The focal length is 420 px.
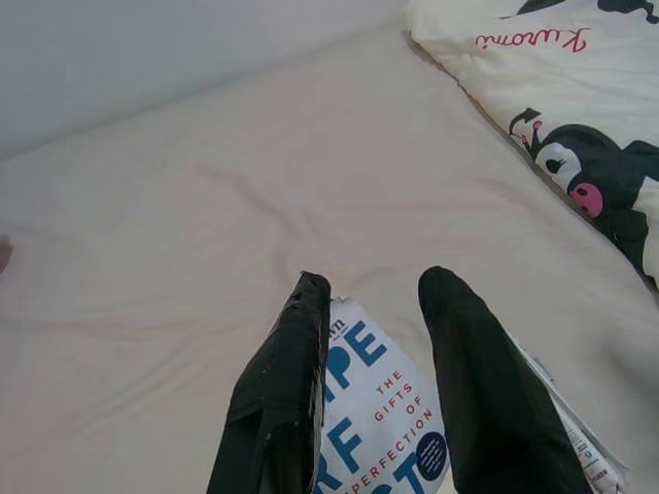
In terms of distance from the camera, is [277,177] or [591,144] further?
[277,177]

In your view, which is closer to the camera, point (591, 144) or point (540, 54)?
point (591, 144)

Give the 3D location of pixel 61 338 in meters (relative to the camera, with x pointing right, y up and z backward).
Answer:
(-0.341, -0.112, -0.523)

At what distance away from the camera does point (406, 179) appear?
0.56m

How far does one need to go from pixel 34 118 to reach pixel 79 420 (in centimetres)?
67.8

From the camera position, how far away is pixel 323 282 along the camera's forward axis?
102mm

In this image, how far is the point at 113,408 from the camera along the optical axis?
1.469 feet

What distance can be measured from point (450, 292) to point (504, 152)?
512 millimetres

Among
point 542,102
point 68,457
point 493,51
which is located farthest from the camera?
point 493,51

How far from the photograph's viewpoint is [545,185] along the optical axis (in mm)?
494

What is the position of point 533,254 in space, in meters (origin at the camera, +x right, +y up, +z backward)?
(0.210, -0.007, -0.446)

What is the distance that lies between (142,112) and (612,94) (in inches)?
32.07

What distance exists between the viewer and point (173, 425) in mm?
421

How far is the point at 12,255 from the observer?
26.22 inches

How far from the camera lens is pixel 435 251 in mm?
478

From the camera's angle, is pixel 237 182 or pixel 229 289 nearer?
pixel 229 289

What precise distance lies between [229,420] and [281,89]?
81.3cm

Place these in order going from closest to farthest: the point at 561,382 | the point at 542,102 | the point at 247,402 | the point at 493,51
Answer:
the point at 247,402 → the point at 561,382 → the point at 542,102 → the point at 493,51

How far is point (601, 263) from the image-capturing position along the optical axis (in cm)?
42.0

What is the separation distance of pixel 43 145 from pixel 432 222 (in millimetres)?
831

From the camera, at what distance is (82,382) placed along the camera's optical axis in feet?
1.56

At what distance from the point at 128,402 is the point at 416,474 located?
0.31 m

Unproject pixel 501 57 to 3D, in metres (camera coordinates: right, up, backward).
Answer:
(0.234, 0.268, -0.590)
